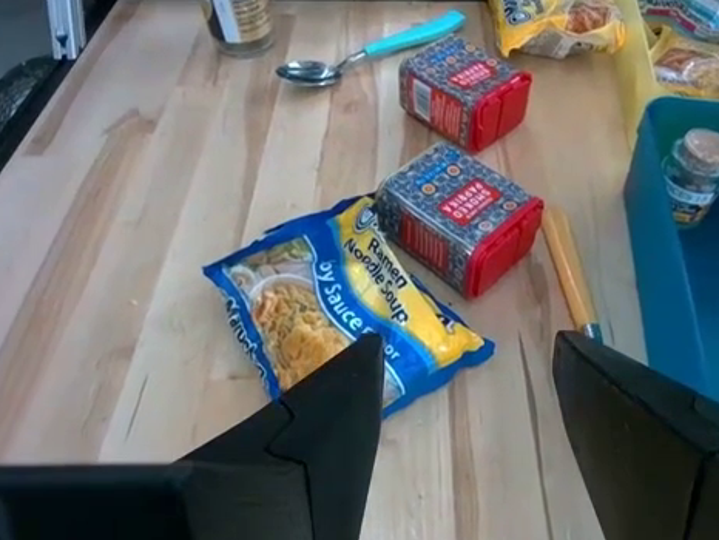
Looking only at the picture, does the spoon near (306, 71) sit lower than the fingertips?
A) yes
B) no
B
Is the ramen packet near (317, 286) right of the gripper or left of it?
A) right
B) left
B
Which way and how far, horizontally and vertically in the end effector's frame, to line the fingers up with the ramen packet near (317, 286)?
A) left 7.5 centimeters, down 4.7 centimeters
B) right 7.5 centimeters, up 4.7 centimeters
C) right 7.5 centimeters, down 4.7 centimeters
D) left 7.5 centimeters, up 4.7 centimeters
A
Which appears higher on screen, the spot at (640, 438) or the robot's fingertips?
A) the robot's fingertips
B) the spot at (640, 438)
A
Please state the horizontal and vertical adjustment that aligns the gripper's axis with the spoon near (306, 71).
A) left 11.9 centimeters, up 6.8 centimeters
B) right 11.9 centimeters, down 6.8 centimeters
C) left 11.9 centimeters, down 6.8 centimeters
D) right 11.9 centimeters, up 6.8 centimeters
A
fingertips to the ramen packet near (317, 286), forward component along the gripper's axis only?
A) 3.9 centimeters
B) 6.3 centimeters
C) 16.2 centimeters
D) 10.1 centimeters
C
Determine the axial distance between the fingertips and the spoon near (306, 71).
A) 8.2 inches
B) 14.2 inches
B
